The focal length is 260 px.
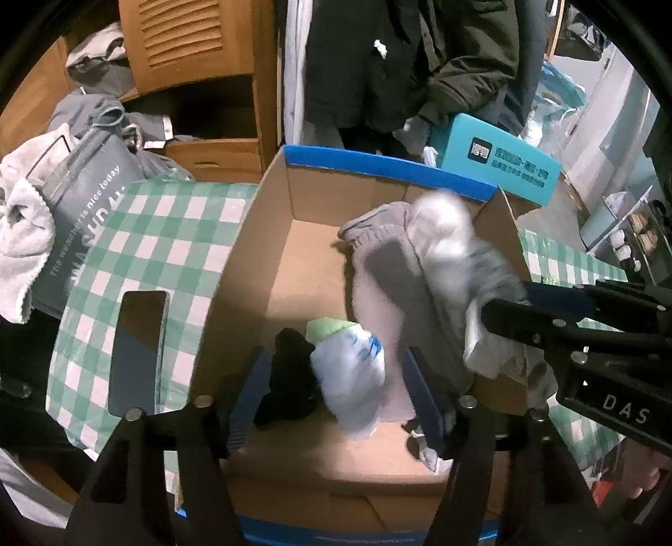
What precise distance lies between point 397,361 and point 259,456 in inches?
6.12

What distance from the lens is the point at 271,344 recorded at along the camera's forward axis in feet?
0.804

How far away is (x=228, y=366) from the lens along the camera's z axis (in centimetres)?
17.3

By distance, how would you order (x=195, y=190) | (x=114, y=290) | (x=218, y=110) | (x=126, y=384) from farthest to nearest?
(x=218, y=110) > (x=195, y=190) > (x=114, y=290) > (x=126, y=384)

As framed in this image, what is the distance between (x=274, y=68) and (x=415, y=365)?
2.424ft

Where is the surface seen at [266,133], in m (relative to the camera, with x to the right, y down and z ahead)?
(-0.192, -0.424, 0.625)

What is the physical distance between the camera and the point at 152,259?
282 mm

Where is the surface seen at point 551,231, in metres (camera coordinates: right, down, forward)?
(1.074, -0.257, 0.921)

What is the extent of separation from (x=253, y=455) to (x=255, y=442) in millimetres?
13

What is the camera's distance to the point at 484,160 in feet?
1.426

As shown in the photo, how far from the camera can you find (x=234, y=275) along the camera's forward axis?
17.2cm

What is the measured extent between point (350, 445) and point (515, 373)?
163 mm

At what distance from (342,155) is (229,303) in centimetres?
16.6

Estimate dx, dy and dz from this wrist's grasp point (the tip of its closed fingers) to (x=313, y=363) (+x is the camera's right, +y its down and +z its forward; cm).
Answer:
(-1.5, 2.3, 5.0)

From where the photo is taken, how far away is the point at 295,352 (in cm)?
21.4

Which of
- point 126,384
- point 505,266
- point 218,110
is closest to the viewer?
point 505,266

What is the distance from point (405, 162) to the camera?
0.217 meters

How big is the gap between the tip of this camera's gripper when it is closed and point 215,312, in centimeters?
7.8

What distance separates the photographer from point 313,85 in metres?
0.404

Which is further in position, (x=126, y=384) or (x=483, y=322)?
(x=126, y=384)

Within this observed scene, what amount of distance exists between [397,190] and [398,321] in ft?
0.436

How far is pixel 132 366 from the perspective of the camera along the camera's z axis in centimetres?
21.5

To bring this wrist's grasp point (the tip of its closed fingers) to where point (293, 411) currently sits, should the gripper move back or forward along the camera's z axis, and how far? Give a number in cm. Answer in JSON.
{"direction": "forward", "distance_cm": 6.3}

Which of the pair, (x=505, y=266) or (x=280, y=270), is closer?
(x=505, y=266)

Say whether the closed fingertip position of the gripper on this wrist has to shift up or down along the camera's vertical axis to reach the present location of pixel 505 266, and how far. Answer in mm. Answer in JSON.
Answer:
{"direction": "up", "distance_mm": 44}

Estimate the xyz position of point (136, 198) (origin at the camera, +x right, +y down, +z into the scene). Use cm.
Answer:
(-32.5, -13.9, 31.3)
